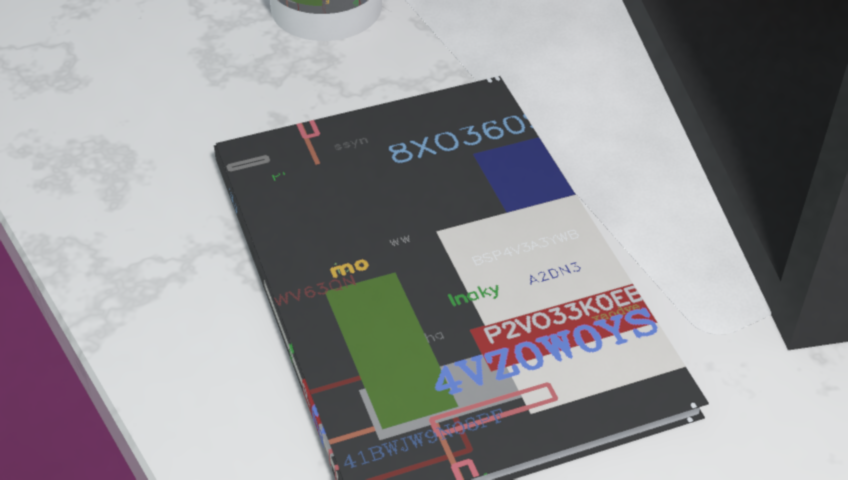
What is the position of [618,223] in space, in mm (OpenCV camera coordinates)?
(76, -6, 503)

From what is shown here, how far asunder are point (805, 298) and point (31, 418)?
0.994 metres

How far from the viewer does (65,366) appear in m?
1.317

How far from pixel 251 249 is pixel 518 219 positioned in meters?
0.102

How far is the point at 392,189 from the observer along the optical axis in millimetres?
503

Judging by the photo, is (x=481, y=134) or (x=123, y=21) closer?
(x=481, y=134)

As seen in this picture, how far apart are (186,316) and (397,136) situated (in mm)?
116

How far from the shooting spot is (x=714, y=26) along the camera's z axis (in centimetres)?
56.2

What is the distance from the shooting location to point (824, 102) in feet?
1.729

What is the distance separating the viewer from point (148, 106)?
55.1 centimetres

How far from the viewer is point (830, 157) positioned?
40.6 cm

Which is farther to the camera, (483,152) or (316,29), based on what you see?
(316,29)

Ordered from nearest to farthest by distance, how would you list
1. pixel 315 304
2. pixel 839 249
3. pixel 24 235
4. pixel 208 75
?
pixel 839 249
pixel 315 304
pixel 24 235
pixel 208 75

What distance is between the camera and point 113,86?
0.560m

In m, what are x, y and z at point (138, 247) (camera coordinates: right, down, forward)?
(-0.110, 0.003, 0.494)

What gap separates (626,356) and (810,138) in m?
0.133

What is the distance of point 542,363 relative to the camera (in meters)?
0.444
